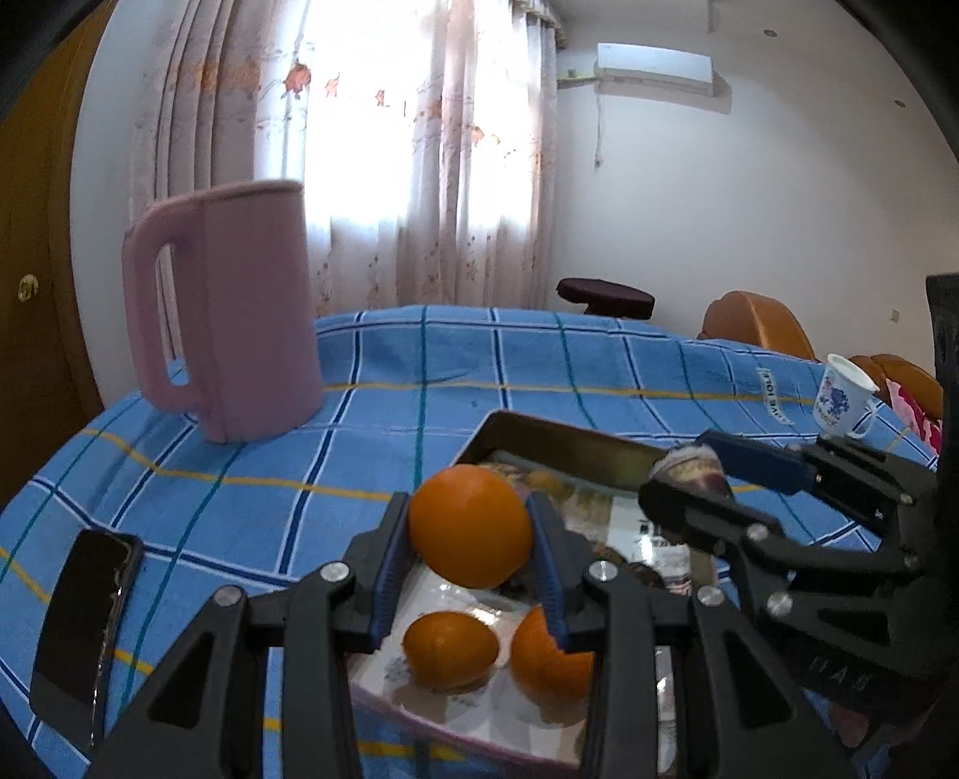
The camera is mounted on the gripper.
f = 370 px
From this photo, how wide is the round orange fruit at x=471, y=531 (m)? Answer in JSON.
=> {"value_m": 0.034}
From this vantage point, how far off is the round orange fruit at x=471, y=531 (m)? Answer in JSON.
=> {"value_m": 0.096}
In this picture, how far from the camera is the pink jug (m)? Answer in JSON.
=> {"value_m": 0.209}
